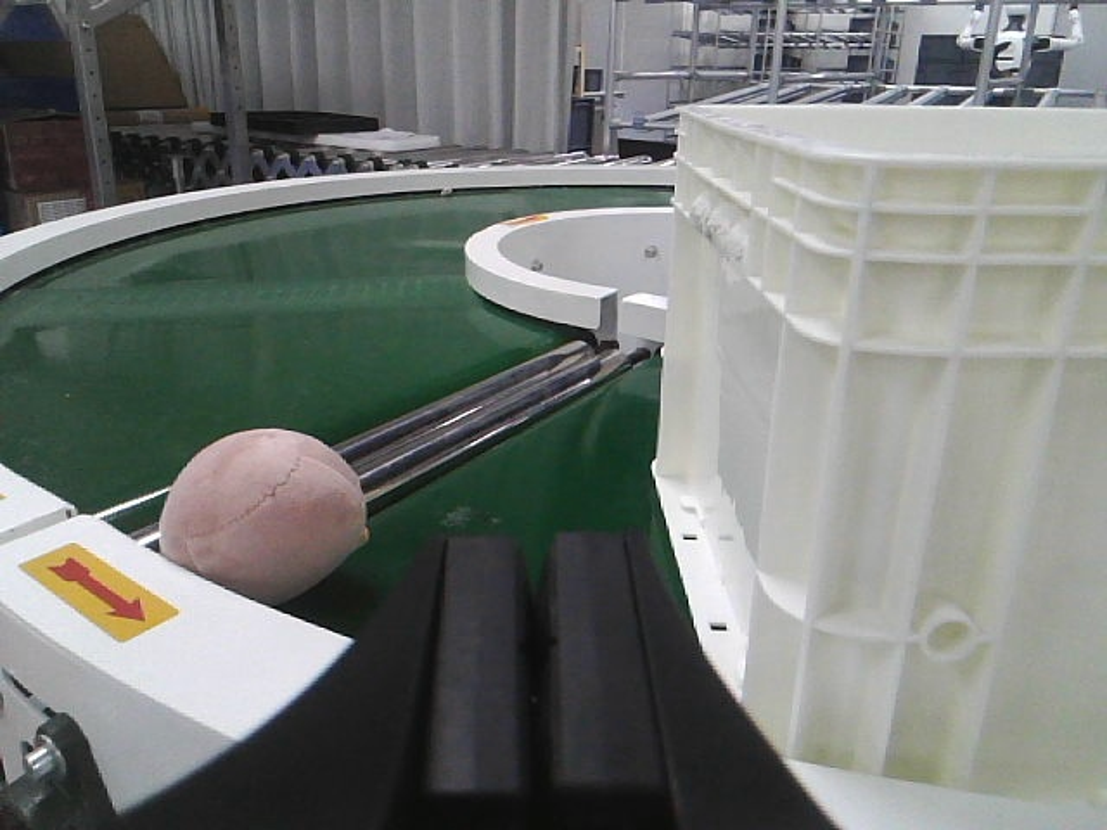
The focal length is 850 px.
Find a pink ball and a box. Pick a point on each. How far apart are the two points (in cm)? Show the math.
Pink ball: at (265, 512), depth ≈ 36.7 cm
Box: at (900, 434), depth ≈ 23.5 cm
Difference across the image ≈ 21.9 cm
Depth difference = 36.7 - 23.5 = 13.2 cm
Straight-line distance = √(difference across the image² + depth difference²) = √(21.9² + 13.2²) = 25.6 cm
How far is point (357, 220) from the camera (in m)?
1.318
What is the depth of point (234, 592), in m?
0.373
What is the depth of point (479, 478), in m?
0.539
